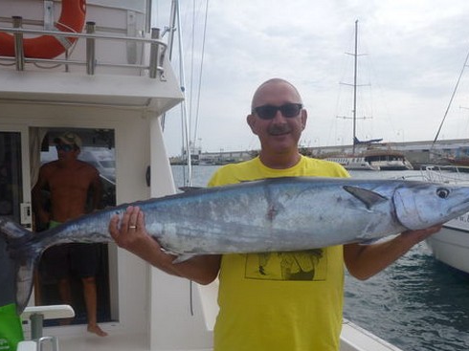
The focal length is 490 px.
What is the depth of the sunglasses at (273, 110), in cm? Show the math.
Edges: (252, 112), (303, 108)
Real span ≈ 16.0 cm
Span in pixels = √((303 - 252)² + (112 - 108)²) = 51 px
Distance from the camera = focal length × real span / span in pixels = 490 × 16.0 / 51 = 153.7 cm
